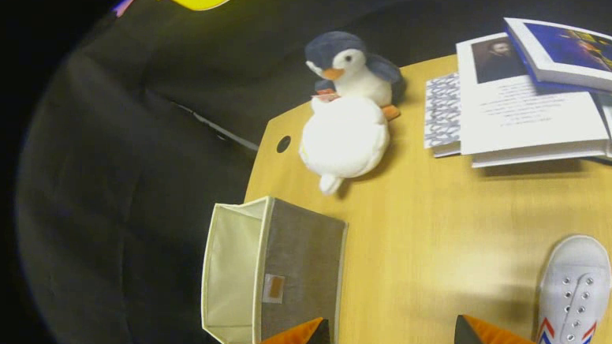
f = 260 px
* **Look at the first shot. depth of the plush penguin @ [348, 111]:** 400 mm.
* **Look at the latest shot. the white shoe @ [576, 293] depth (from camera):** 116 mm.
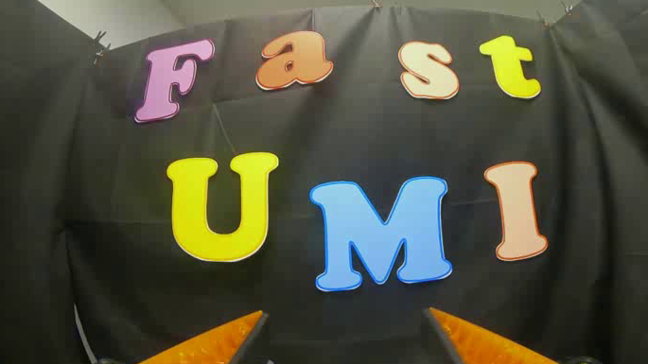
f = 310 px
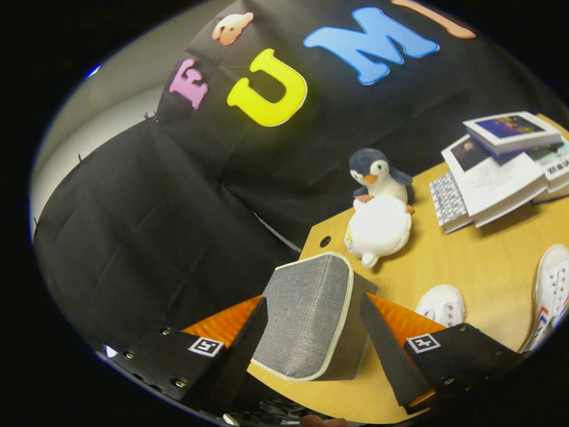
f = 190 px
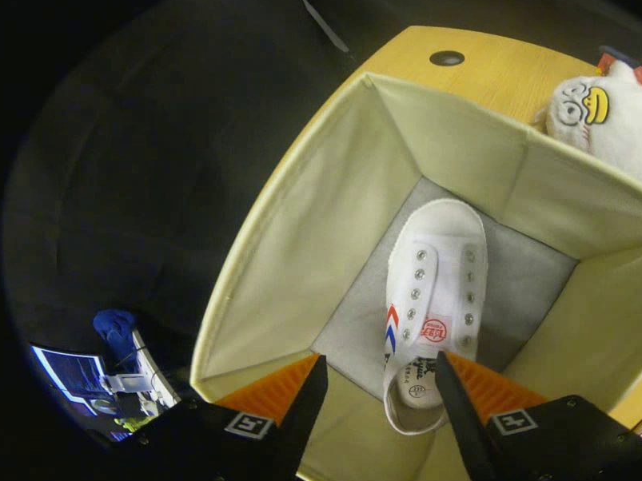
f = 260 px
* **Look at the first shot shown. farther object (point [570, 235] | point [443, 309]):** Point [443, 309].
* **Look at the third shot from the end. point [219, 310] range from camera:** 750 mm.
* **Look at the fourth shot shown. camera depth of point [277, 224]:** 152 mm.
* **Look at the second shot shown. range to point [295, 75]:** 922 mm.
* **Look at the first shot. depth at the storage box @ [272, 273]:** 305 mm.
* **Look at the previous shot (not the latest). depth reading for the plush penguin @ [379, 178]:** 430 mm.
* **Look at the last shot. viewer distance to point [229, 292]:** 150 mm.
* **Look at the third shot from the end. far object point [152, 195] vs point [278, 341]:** Point [152, 195].
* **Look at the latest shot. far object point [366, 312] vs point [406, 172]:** Point [366, 312].
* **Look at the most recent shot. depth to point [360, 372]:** 256 mm.
